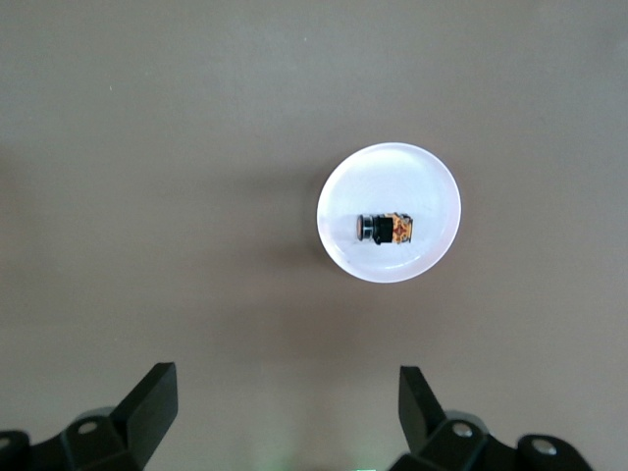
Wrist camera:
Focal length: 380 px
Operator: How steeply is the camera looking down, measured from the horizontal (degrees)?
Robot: Approx. 73°
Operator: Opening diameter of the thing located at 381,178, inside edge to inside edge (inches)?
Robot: Approx. 7 inches
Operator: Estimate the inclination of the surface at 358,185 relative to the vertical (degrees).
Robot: Approx. 85°
